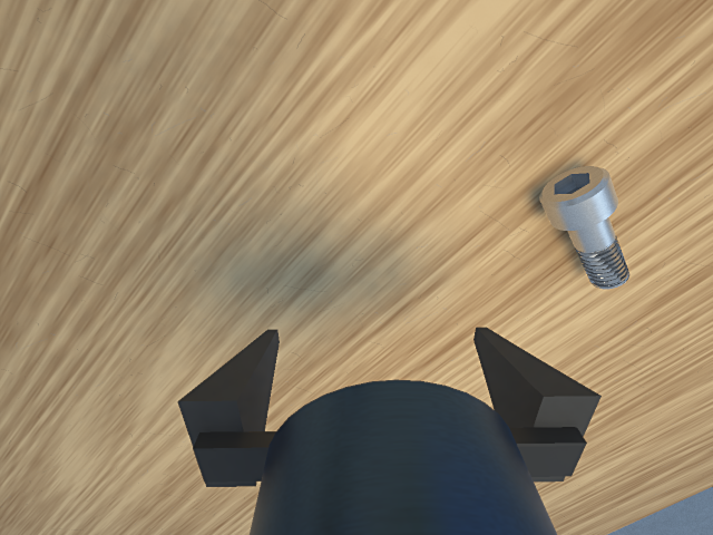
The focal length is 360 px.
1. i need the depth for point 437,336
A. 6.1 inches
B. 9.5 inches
B
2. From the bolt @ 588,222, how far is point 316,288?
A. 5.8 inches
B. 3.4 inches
A
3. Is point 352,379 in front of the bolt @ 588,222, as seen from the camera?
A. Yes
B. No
B
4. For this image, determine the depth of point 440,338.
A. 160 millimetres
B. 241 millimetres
B
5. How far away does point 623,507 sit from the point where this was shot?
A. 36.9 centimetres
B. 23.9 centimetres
A
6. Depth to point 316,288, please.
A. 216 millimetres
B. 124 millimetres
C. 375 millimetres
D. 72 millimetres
A
